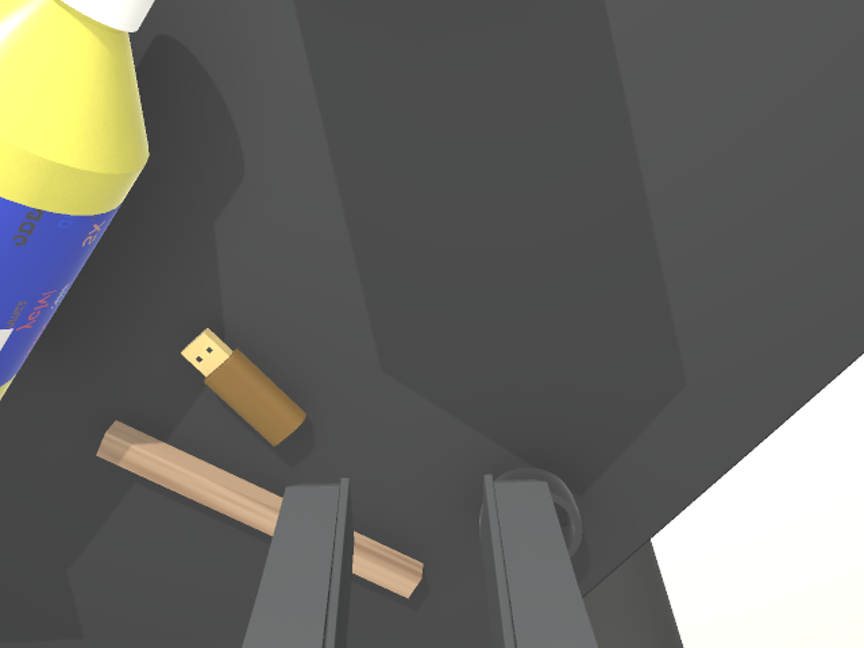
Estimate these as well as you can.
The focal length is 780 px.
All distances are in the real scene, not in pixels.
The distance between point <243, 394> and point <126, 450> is 5 cm.
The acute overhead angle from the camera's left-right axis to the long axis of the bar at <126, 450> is 28°.
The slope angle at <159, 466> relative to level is 1°.
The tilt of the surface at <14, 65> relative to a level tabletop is 36°.
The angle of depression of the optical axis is 67°.
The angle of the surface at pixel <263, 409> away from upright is 88°.
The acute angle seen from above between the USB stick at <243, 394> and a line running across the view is 48°.
